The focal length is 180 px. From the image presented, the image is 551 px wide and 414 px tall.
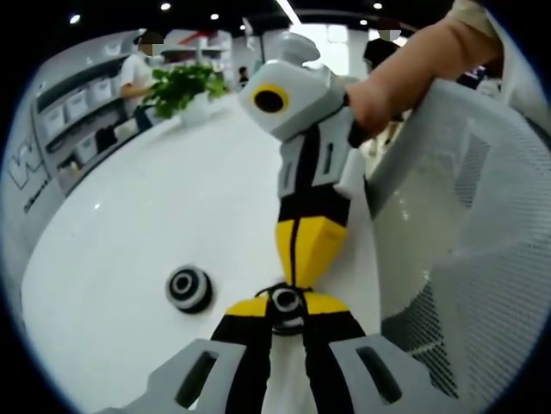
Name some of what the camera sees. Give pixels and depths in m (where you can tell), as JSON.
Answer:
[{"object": "small metal wheel", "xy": [286, 304], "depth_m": 0.124}, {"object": "thin black rubber ring", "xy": [307, 290]}]

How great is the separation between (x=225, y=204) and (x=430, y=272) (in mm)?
258

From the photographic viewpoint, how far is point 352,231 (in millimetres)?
186

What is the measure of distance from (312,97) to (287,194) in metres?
0.077

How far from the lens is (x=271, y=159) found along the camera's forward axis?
1.031ft

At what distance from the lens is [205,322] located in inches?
4.91

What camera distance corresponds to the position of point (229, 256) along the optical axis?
0.175m

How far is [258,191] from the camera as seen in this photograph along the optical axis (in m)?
0.250

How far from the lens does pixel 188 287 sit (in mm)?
127

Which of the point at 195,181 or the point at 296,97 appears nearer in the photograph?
the point at 296,97

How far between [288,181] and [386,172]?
0.158 meters

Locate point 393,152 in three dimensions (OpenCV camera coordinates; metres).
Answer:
(0.150, -0.081, 0.206)

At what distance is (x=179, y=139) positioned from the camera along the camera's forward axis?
0.517 m

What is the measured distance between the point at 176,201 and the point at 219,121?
0.487 metres

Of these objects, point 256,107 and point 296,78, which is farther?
point 256,107

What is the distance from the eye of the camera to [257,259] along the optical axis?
0.558ft

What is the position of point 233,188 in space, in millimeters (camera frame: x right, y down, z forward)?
(-70, -34, 260)

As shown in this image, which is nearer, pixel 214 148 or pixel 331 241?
pixel 331 241
